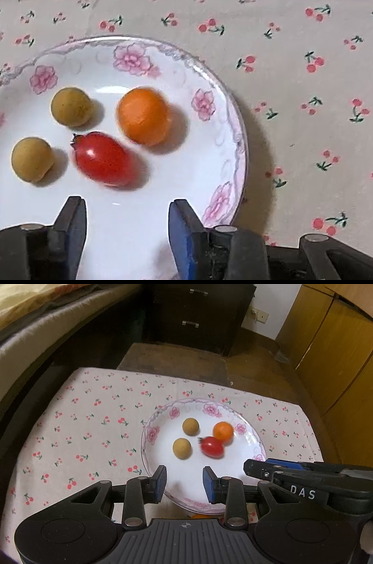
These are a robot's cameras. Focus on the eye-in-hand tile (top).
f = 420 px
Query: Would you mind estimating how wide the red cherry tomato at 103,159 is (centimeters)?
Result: 2.7 centimeters
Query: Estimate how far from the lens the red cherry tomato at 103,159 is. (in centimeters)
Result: 23.7 centimeters
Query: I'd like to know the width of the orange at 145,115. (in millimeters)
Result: 35 millimeters
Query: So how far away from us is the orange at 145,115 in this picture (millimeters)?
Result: 244 millimeters
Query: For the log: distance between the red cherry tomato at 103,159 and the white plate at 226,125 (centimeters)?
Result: 7.1 centimeters
